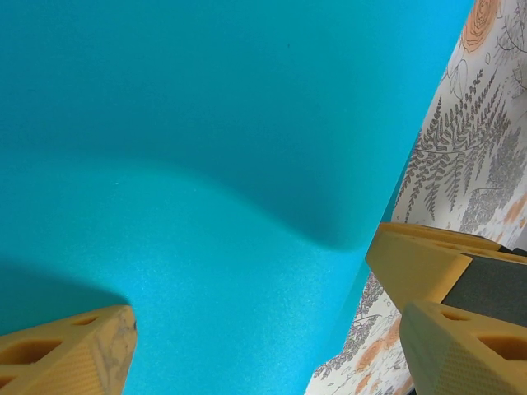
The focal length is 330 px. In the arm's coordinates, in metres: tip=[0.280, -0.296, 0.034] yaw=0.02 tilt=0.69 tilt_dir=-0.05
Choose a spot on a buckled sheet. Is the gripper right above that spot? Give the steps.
Buckled sheet: pixel (206, 165)
Going straight down, the gripper lands at: (221, 276)
Gap right in the picture: about 0.000 m
Gap up in the picture: about 0.040 m
Picture right, in the arm's axes = (cos(yaw), sin(yaw)) = (cos(0.02), sin(0.02)) = (1.000, 0.020)
Picture up, in the arm's axes = (-sin(yaw), cos(yaw)) = (-0.020, 1.000)
Move = gap right * picture right + gap up * picture up = 0.000 * (1.000, 0.020) + 0.040 * (-0.020, 1.000) = (-0.001, 0.040) m
New position = tip + move = (0.280, -0.296) + (-0.001, 0.040) = (0.279, -0.256) m
Length of the move = sqrt((-0.001)^2 + 0.040^2) = 0.040 m
Lined up (within 0.02 m)? 0.040 >= 0.02, so no
